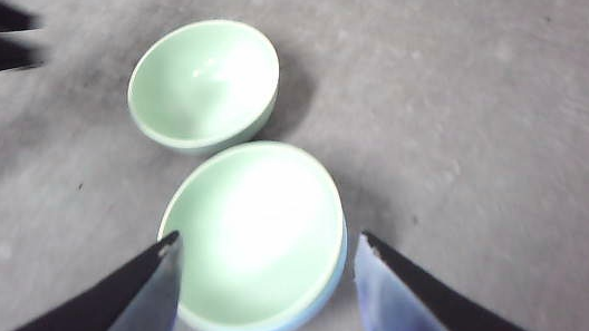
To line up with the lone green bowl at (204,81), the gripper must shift left.
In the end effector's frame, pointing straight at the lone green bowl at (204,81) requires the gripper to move down.
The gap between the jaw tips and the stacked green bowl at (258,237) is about 261 mm.
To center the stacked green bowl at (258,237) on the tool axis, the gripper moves 9 mm to the left and 136 mm down.
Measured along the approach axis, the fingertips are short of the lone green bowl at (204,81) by 372 mm.
